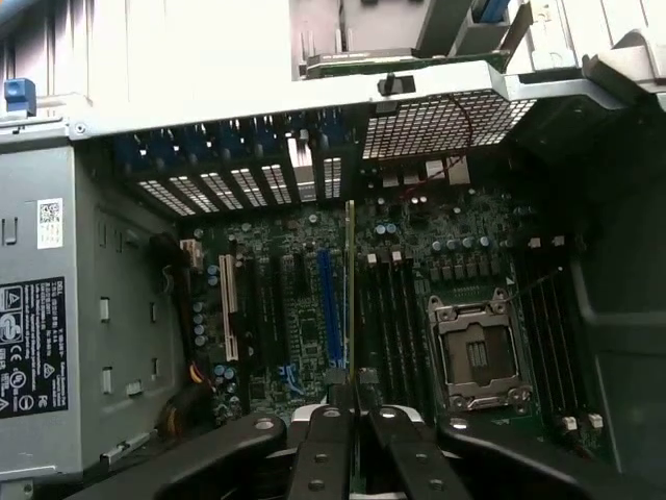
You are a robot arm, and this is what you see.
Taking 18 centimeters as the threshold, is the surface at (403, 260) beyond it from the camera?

Yes

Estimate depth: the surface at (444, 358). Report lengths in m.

0.333 meters, roughly.

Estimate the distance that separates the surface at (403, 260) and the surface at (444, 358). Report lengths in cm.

The distance is about 8.7 centimeters.

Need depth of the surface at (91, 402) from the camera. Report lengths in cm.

Somewhere near 20.3 centimeters.

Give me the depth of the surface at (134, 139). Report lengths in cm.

Estimated at 23.3 centimeters.

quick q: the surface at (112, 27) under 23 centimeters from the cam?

No

